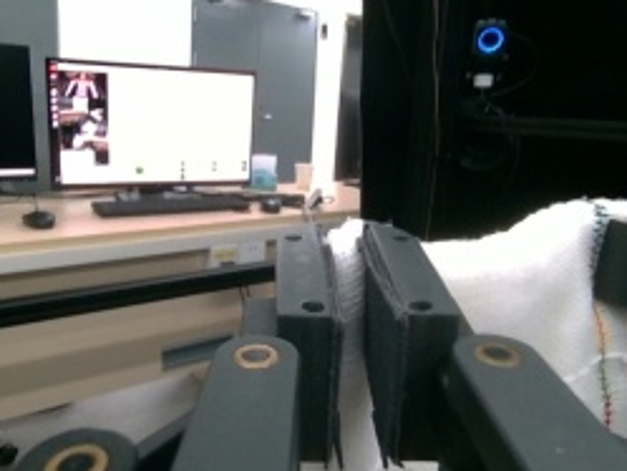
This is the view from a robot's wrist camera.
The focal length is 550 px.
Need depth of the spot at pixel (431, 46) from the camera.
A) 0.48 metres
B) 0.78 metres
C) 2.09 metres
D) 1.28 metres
D
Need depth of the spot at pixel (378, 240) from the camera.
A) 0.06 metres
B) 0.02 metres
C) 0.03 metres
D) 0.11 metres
D
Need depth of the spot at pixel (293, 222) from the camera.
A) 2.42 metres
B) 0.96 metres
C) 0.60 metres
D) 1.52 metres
D
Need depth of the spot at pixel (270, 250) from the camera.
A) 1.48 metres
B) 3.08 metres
A
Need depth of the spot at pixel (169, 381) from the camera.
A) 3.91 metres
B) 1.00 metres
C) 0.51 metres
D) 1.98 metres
D
